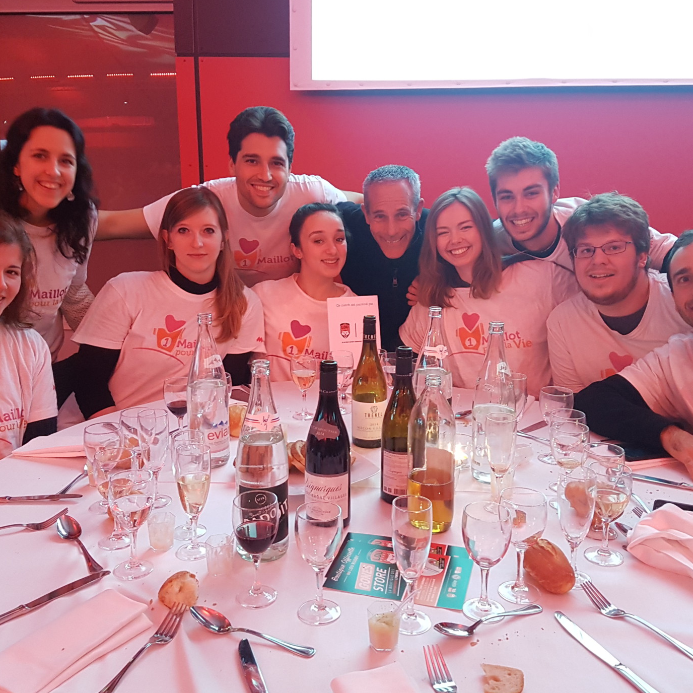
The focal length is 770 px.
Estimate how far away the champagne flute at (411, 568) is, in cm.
108.6
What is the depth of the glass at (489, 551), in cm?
111.8
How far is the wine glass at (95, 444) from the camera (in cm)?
145.9
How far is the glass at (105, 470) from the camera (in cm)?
132.5
